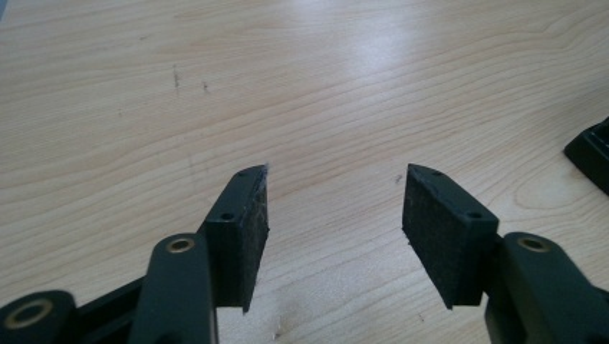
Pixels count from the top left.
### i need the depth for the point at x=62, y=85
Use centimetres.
24.7 centimetres.

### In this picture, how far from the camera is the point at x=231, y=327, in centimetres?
14.1 centimetres.

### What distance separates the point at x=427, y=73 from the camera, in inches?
9.4 inches.

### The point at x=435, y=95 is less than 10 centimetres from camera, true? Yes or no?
No.

